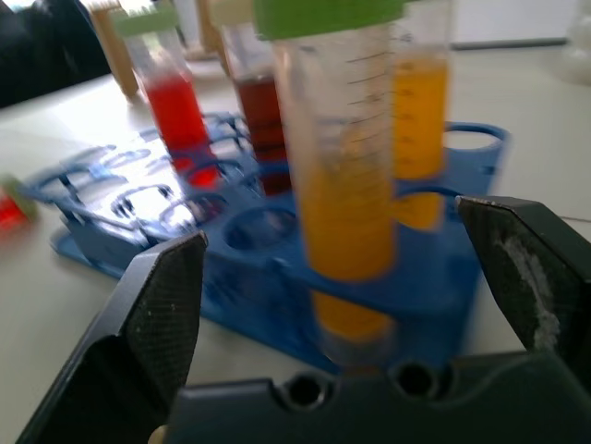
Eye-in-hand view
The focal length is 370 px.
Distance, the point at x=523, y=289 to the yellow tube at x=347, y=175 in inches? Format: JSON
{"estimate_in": 1.8}
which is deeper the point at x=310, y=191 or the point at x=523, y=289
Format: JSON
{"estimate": "point at x=310, y=191"}
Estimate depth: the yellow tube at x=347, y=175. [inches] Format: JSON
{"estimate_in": 3.6}
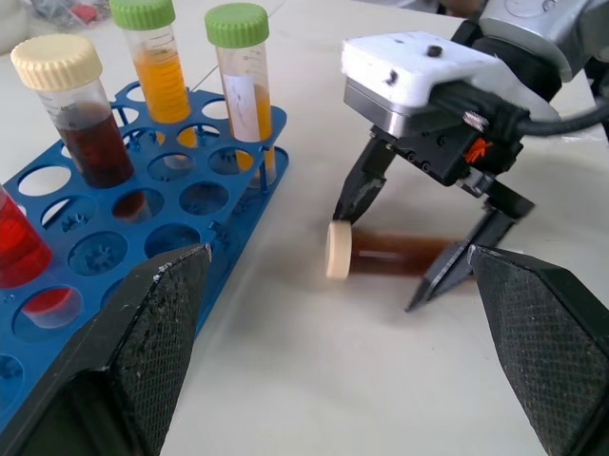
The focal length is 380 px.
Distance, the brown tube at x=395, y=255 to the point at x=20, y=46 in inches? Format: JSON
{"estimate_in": 8.8}
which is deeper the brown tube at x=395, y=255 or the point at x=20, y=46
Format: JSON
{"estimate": "brown tube at x=395, y=255"}
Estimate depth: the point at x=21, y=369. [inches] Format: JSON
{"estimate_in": 6.6}
